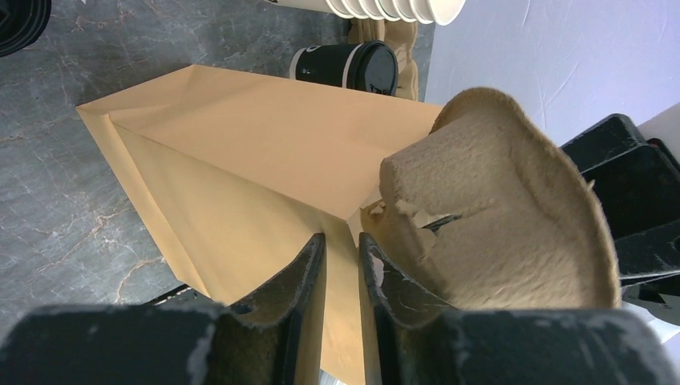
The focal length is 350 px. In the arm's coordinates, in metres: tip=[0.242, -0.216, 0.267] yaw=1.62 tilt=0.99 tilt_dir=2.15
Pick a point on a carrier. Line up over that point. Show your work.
Carrier: at (496, 200)
Spot straight below the gripper: (277, 211)
Error right in the image ≈ 0.016 m
Error up in the image ≈ 0.027 m
Image right, in the arm's axes = (cos(yaw), sin(yaw)) = (cos(1.62), sin(1.62)) = (-0.049, 0.999)
Image up, in the arm's axes = (-sin(yaw), cos(yaw)) = (-0.999, -0.049)
Move = error right × image right + error up × image up = 0.016 × (-0.049, 0.999) + 0.027 × (-0.999, -0.049) = (-0.028, 0.015) m
New position = tip + move = (0.242, -0.216) + (-0.028, 0.015) = (0.214, -0.201) m
Distance to move = √((-0.028)² + 0.015²) = 0.032 m
Already lined up (within 0.02 m)? 0.032 ≥ 0.02, so no
